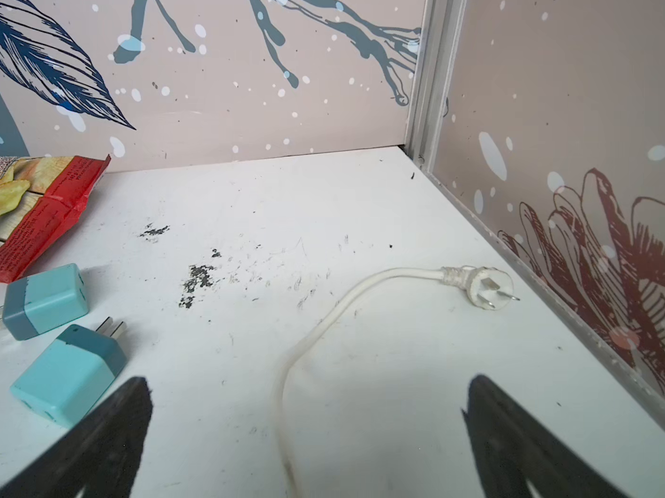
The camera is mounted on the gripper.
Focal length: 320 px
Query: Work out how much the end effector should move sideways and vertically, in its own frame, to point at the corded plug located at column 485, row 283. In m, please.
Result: 0.143 m to the right, 0.077 m down
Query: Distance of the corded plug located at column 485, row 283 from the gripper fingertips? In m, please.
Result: 0.213 m
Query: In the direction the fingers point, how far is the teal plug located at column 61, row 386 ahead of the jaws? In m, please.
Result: 0.062 m
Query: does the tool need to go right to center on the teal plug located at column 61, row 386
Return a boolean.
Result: False
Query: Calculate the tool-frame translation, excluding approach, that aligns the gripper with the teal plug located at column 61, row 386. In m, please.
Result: 0.142 m to the left, 0.083 m down
